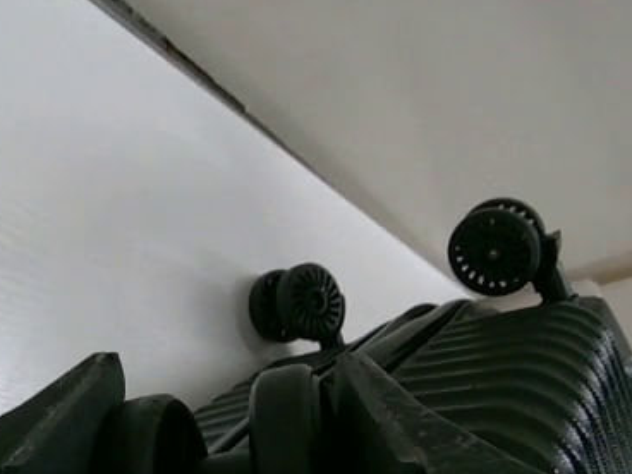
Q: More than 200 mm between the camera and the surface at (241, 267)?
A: Yes
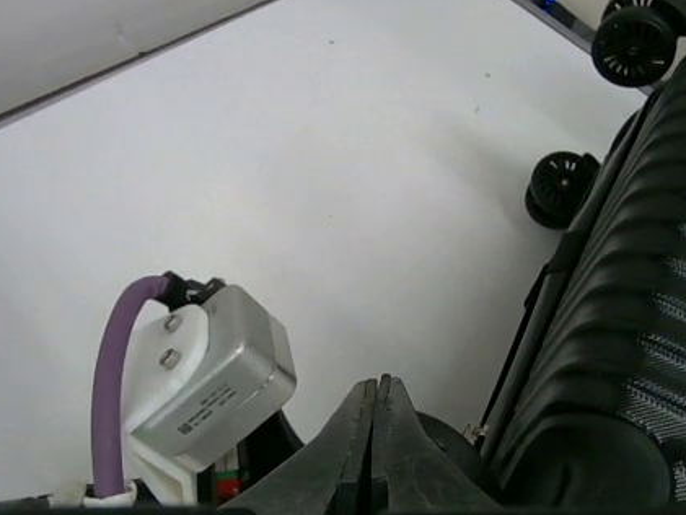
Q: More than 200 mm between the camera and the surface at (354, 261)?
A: Yes
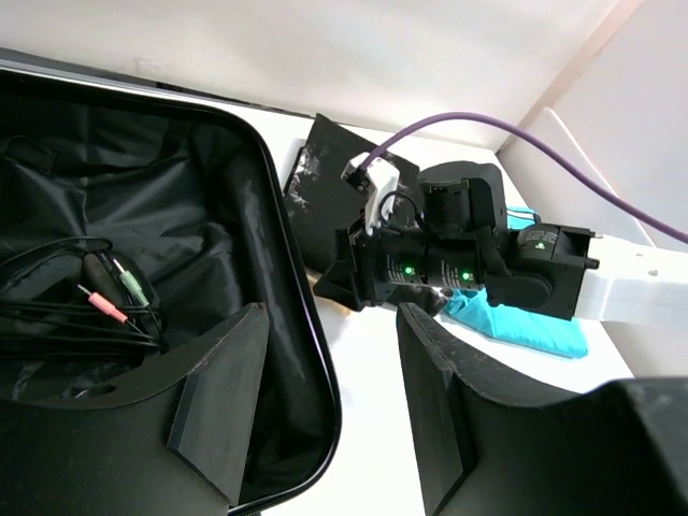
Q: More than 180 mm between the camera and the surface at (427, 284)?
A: Yes
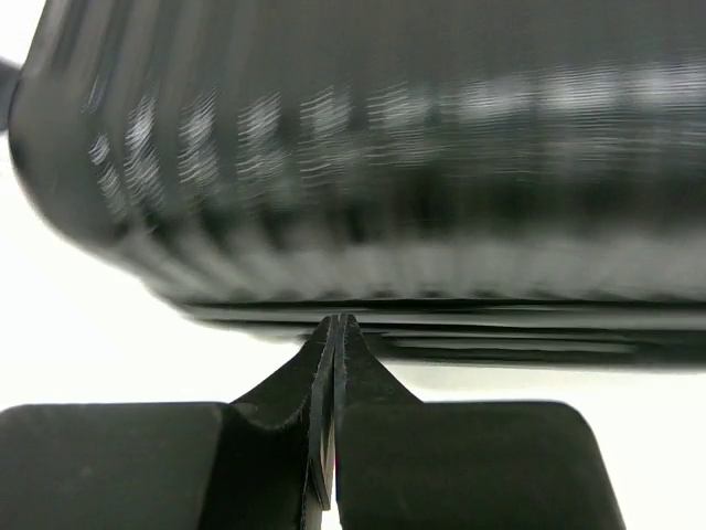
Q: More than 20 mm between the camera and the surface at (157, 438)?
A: Yes
